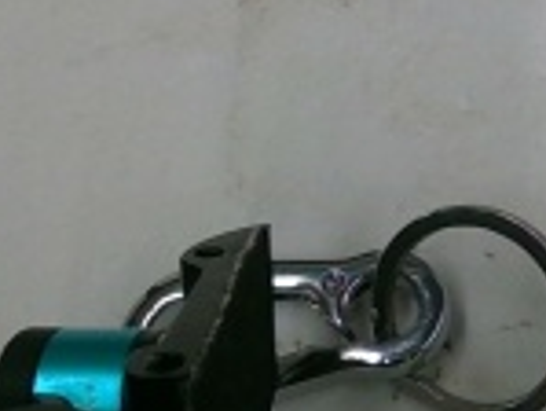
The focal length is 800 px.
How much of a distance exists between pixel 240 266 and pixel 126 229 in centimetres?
4.9

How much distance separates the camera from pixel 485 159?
0.122 m

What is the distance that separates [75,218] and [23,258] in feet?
0.035

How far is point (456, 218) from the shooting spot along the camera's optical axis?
117 millimetres

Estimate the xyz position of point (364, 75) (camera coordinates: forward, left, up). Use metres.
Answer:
(0.133, -0.016, 0.022)

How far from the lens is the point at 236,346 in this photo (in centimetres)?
8.2

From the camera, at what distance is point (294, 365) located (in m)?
0.113

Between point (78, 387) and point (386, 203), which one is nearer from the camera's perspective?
point (78, 387)

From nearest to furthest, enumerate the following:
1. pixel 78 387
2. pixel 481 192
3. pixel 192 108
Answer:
1. pixel 78 387
2. pixel 481 192
3. pixel 192 108

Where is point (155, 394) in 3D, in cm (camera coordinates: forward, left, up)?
(6.9, 1.0, -1.6)

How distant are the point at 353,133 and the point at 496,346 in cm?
4.1

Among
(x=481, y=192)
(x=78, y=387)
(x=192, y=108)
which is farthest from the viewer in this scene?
(x=192, y=108)

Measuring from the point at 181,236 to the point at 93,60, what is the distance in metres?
0.040

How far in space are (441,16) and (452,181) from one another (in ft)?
0.100

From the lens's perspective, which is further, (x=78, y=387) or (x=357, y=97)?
(x=357, y=97)

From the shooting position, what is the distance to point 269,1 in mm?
144

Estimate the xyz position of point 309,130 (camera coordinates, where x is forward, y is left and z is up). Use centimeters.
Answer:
(13.2, -0.6, 1.2)

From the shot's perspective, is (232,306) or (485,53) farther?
(485,53)

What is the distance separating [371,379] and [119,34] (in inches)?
3.10

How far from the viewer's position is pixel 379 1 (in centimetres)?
13.8

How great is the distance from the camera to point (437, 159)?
0.406 ft

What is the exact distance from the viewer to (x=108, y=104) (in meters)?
0.145

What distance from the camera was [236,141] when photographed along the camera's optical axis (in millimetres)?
135
